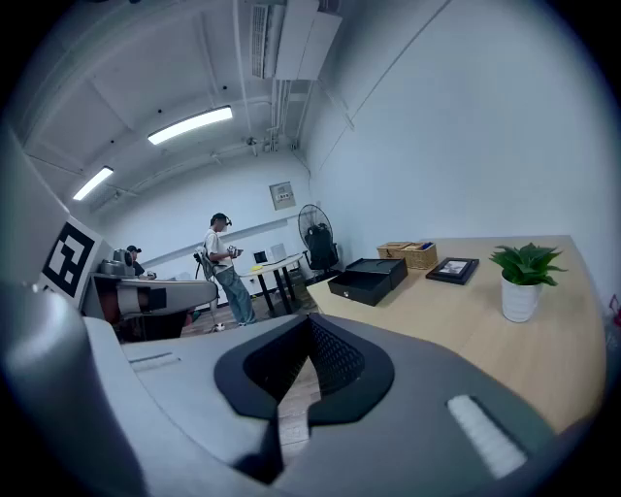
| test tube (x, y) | no test tube in this image |
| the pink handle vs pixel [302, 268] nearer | not found |
| lens-to-pixel [416, 227] distance (m) | 1.06 |
| the black box z-depth (m) | 0.56 |
